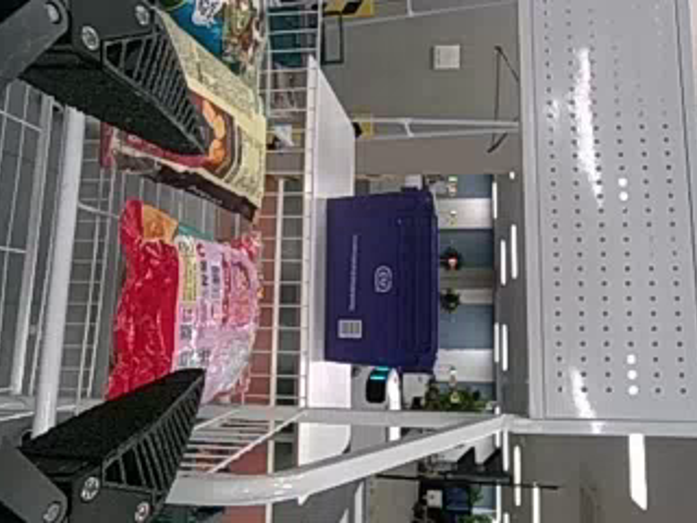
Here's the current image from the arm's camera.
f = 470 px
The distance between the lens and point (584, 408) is 475 mm.
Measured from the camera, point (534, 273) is 498 mm away.
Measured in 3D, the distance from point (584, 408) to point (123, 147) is 490 mm.
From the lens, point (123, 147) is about 360 mm away.
